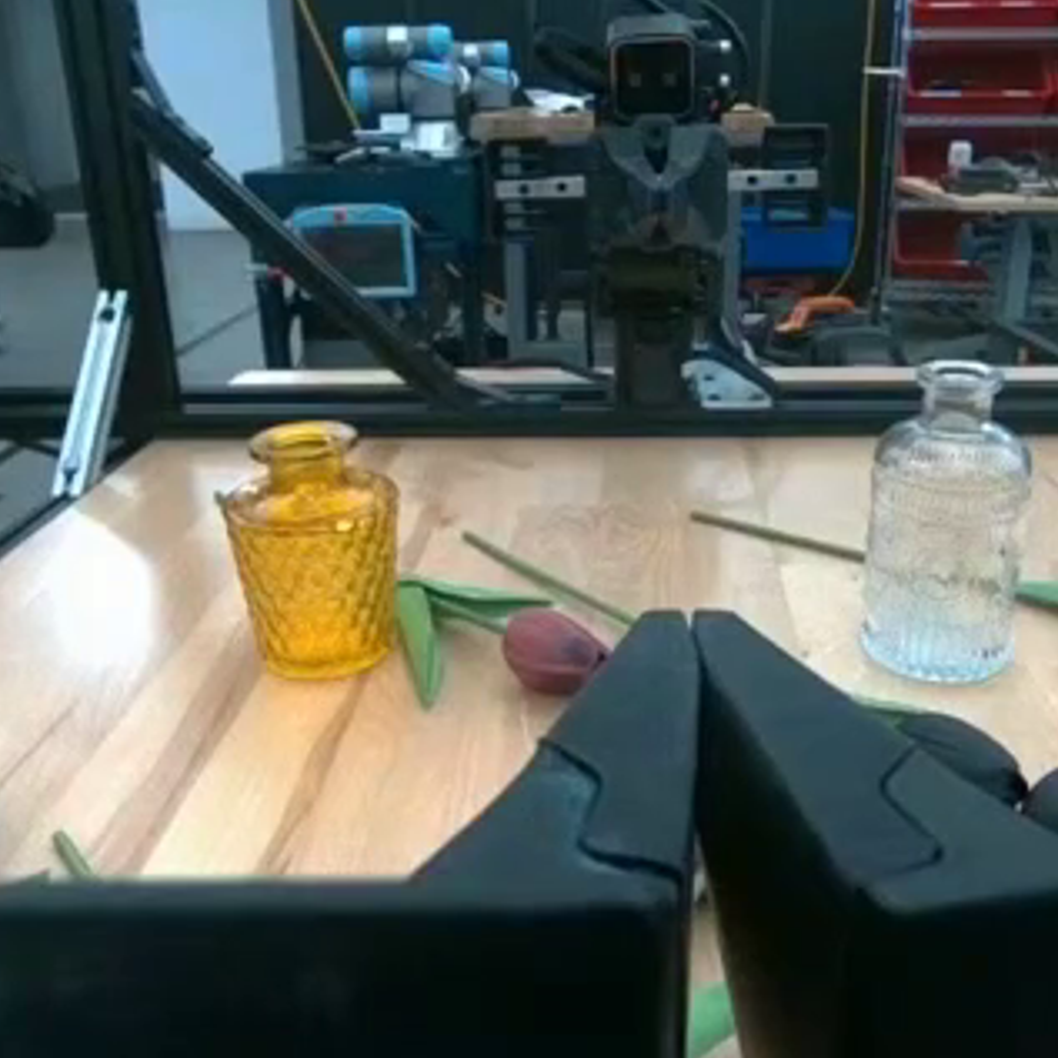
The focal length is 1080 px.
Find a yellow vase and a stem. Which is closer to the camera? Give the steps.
Yellow vase: at (308, 512), depth ~ 43.7 cm
Stem: at (508, 559), depth ~ 56.2 cm
Comparison: 43.7 < 56.2
Closer to the camera: yellow vase
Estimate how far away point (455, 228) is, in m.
2.666
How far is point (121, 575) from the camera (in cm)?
55.5
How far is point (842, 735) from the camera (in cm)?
7.6
